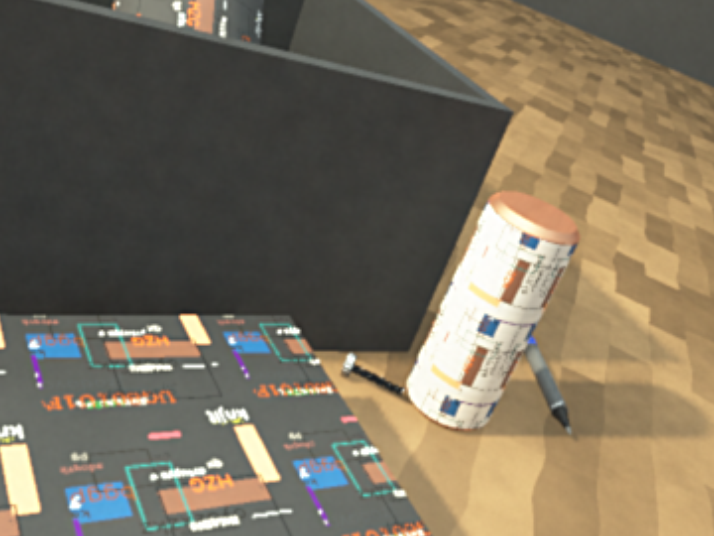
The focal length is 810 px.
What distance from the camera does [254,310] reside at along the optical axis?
45.2cm

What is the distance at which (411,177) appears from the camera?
44.5 centimetres

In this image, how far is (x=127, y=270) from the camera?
40.7cm

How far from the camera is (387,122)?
0.42 m

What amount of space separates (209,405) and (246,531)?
64mm

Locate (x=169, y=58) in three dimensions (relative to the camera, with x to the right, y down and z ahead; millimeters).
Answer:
(-81, -91, 356)

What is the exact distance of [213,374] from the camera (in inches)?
13.86

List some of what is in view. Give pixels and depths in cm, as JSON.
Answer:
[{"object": "pen", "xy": [546, 384], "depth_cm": 52.7}, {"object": "can", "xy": [490, 310], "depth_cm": 42.5}]

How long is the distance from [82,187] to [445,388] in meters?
0.22

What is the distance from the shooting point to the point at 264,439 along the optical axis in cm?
32.7

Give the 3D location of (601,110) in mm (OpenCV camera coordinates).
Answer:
(484, -312, 1554)

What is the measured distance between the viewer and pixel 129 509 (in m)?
0.28

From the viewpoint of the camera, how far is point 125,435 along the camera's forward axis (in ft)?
1.00
